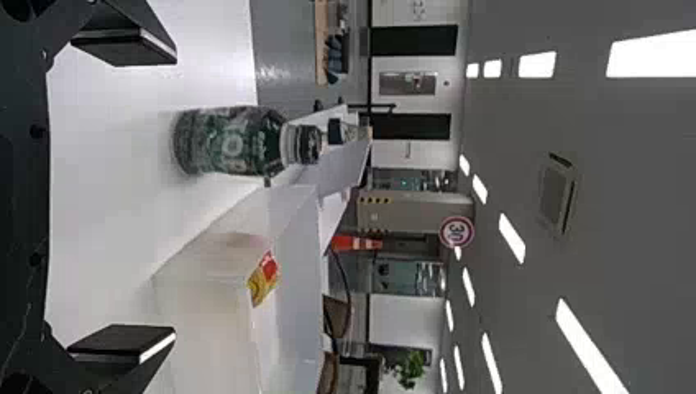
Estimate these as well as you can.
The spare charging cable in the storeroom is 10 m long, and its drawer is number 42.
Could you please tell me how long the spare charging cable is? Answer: 10 m
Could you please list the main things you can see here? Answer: Bottle, translucent container, white tables, orange traffic cone, round 30 sign, plant, ceiling lights, gripper fingers.
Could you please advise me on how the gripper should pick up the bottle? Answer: Grip it gently around its sides.
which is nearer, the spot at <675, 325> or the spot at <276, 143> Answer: spot at <276, 143>
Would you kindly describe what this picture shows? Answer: It is a sideways view of an indoor space, with a dark gripper in front of a white table that holds a green-labelled bottle and a translucent white container.
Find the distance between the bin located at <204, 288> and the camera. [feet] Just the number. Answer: 1.0
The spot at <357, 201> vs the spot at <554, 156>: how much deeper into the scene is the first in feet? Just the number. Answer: 13.1
